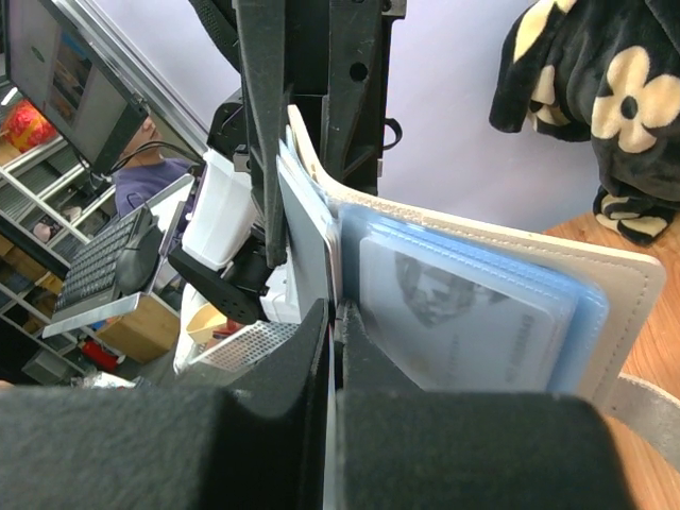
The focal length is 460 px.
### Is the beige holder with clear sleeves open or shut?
The holder is open.

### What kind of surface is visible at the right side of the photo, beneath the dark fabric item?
It is a brown surface with a wood-grain appearance.

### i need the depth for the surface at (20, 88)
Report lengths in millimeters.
731

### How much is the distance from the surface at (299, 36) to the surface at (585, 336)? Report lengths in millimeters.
164

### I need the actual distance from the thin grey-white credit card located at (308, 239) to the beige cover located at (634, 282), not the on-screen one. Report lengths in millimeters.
92

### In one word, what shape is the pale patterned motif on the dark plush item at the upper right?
Flower

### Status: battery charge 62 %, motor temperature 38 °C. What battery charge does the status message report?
The reported battery charge is 62 %.

